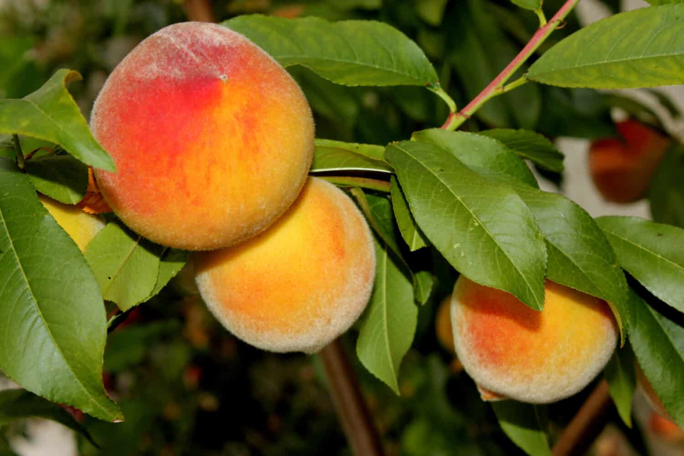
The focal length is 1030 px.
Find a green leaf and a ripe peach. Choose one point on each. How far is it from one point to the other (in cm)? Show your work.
Green leaf: at (341, 49), depth ≈ 39.0 cm
Ripe peach: at (201, 137), depth ≈ 30.7 cm
Gap in the image plane ≈ 5.8 cm
Depth gap = 39.0 - 30.7 = 8.3 cm
Total distance = √(gap in the image plane² + depth gap²) = √(5.8² + 8.3²) = 10.1 cm
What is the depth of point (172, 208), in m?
0.310
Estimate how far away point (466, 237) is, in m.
0.316
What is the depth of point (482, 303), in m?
0.373
